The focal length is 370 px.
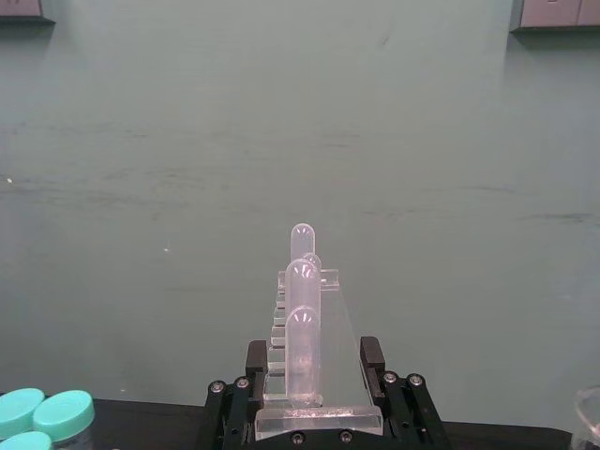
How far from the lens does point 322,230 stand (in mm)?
721

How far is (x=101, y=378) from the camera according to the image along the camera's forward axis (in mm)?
856

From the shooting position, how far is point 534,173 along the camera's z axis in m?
0.66

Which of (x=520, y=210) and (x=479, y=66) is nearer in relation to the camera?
(x=479, y=66)

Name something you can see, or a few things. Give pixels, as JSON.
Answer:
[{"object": "pipettes", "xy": [302, 273]}, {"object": "stand", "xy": [341, 366]}]

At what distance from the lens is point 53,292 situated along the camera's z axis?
31.43 inches

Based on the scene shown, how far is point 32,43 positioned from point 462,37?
2.506 ft

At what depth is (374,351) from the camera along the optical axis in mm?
147

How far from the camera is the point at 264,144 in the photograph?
68.5 centimetres

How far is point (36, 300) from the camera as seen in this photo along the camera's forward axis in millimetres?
806

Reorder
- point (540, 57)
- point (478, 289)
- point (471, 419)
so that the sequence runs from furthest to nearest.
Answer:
point (471, 419) > point (478, 289) > point (540, 57)

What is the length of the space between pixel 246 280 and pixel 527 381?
0.64 metres

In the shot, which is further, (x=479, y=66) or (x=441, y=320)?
(x=441, y=320)

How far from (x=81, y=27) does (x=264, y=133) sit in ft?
1.23

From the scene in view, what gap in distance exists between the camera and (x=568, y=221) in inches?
26.53

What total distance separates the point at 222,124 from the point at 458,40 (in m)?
0.43

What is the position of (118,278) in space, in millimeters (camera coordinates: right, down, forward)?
(-382, 112, 781)

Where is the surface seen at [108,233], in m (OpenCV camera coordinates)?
(-0.391, 0.016, 0.755)
